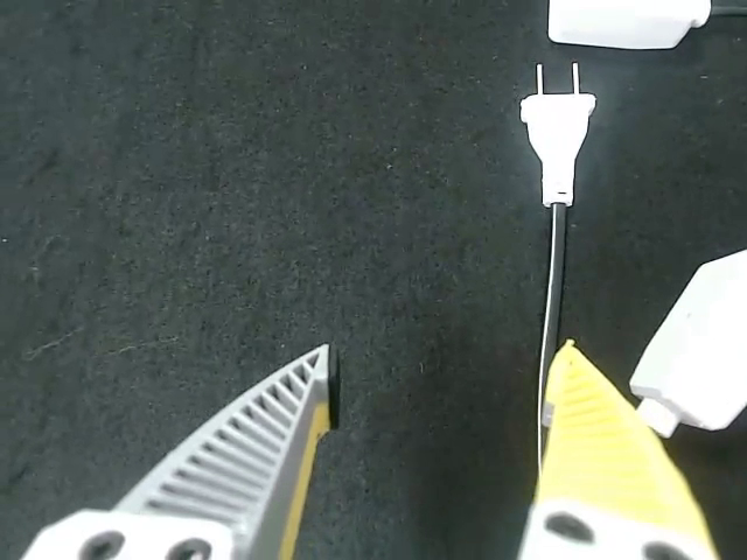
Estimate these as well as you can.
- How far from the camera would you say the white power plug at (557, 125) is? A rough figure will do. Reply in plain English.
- I'd estimate 186 mm.
